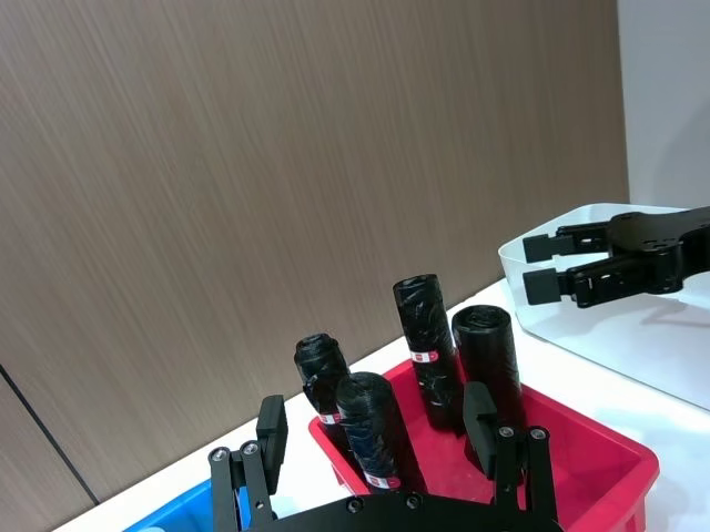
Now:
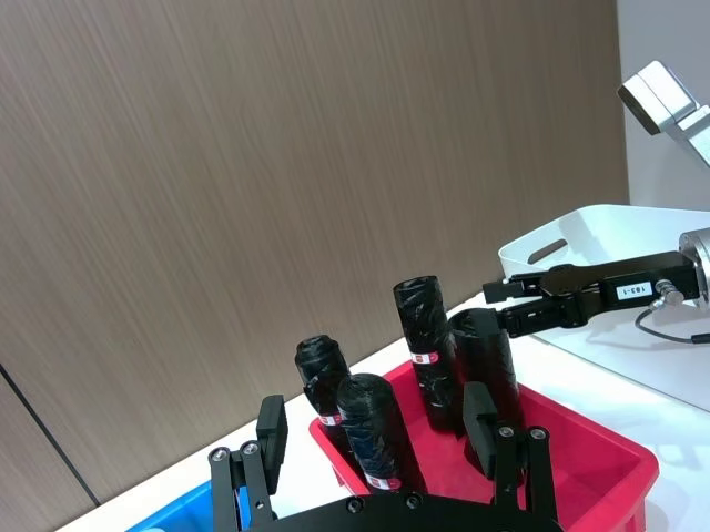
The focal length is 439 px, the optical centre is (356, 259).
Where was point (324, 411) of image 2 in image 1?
[323, 410]
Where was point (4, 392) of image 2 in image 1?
[3, 392]
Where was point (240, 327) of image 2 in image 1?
[239, 326]
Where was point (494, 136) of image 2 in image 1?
[494, 135]
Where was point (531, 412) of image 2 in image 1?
[533, 412]
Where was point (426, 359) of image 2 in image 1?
[426, 358]
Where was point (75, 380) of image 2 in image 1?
[75, 379]
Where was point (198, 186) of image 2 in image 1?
[197, 185]
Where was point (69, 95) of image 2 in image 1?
[67, 94]
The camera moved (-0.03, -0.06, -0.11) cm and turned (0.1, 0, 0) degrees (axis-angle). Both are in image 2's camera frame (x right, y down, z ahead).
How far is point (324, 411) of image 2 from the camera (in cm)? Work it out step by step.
Match in image 1: (323, 410)
Lens distortion: small
Without the rotation = (323, 410) rotated by (-0.1, 0, 0) degrees = (323, 411)
Parallax in x = 323 - 324 = -1 px, too small to triangulate
Estimated depth: about 37.5 cm
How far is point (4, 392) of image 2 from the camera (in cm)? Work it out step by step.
Match in image 1: (3, 392)
Lens distortion: small
Without the rotation = (3, 392) rotated by (-0.1, 0, 0) degrees = (3, 393)
Parallax in x = 3 - 4 = -1 px, too small to triangulate
Estimated depth: about 44.4 cm
